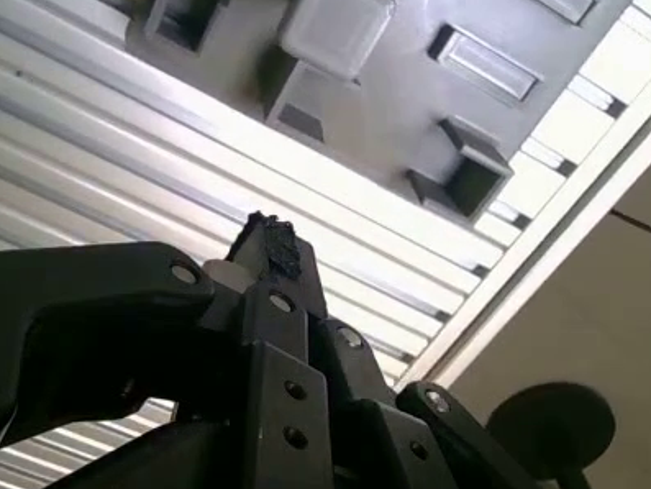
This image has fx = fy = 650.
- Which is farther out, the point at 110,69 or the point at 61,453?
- The farther one is the point at 61,453.
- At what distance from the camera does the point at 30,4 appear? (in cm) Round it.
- Approximately 32cm.
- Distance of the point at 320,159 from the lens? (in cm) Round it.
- About 38cm from the camera.
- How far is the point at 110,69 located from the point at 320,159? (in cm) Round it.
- Estimated: 13cm.
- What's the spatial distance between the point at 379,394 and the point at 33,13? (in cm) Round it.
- Approximately 30cm.
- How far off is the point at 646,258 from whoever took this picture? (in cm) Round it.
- About 142cm from the camera.
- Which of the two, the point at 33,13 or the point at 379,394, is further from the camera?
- The point at 33,13.
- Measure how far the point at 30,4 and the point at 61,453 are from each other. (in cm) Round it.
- 32cm or so.
